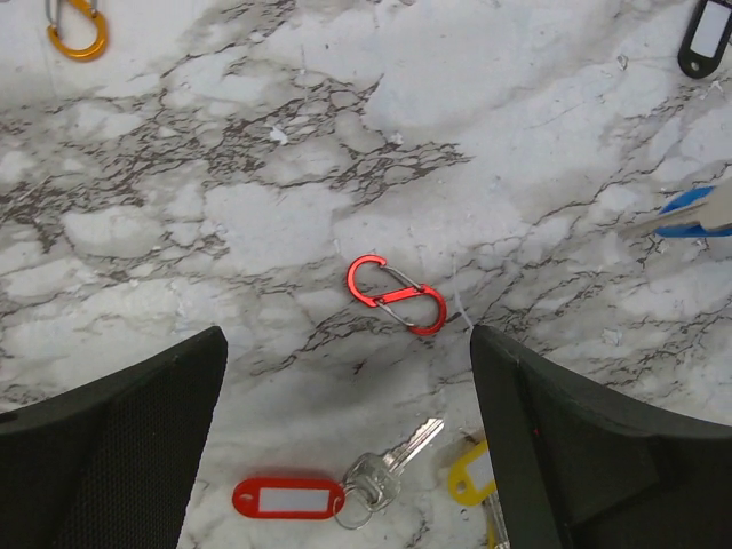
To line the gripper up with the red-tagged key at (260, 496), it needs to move 4.1 cm left.
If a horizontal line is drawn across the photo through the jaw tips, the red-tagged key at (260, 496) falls below it.
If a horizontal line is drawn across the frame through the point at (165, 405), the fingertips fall above it.
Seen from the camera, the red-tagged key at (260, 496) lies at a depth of 19.3 cm.
